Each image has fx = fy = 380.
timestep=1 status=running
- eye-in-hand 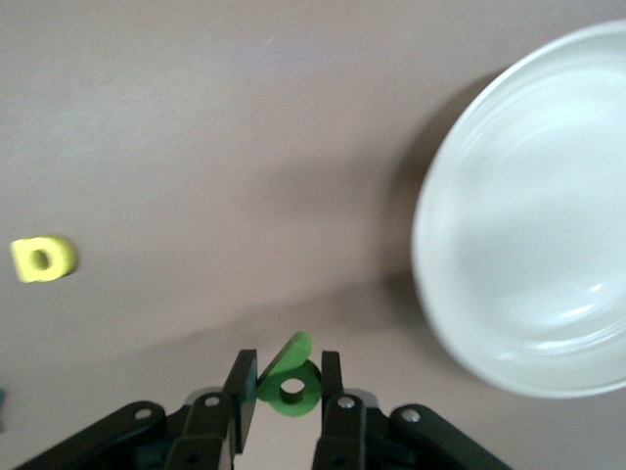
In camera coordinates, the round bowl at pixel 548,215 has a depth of 214 millimetres.
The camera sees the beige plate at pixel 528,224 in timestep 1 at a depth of 215 millimetres.
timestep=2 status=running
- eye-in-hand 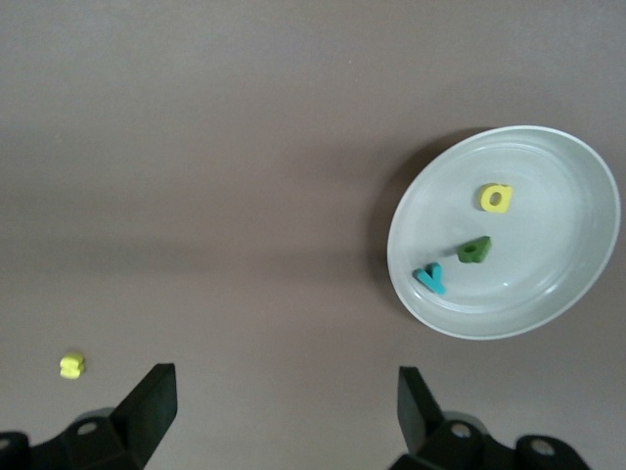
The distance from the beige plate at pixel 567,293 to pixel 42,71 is 485 millimetres.
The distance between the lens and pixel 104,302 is 368 millimetres.
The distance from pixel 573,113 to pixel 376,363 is 294 millimetres.
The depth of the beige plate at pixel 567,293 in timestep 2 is 350 millimetres.
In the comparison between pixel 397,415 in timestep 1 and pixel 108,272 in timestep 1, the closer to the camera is pixel 397,415 in timestep 1.
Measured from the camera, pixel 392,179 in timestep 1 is 208 millimetres away.
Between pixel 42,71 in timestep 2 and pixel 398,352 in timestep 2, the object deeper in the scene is pixel 398,352 in timestep 2.
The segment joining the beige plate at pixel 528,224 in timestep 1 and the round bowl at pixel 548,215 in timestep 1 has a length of 12 millimetres.
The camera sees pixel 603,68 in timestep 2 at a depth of 296 millimetres.
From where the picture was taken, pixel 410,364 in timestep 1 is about 237 millimetres away.
